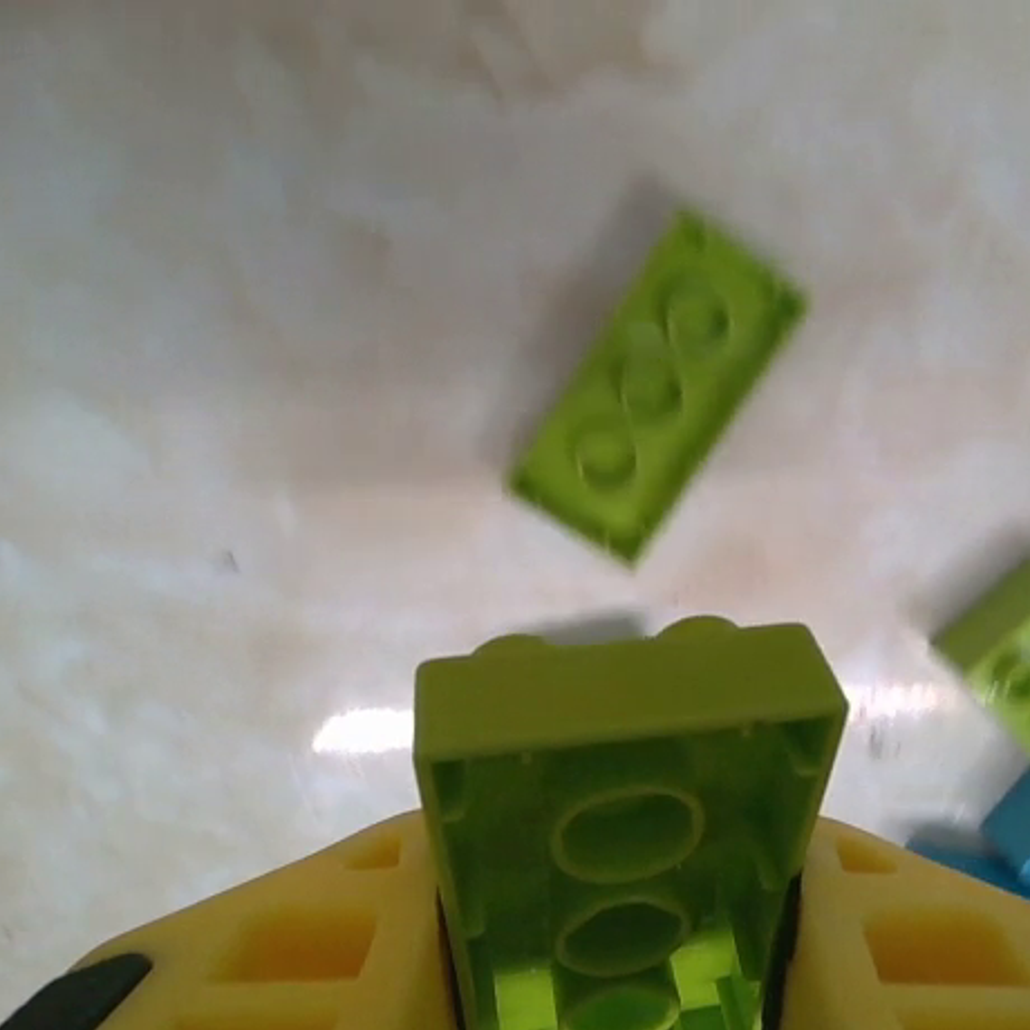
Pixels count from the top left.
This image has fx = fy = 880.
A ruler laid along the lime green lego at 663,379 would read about 6.3 centimetres.
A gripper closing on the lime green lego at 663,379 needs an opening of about 3.0 centimetres.
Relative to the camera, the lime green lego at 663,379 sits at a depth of 17.2 centimetres.
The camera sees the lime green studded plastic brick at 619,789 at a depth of 6.9 centimetres.
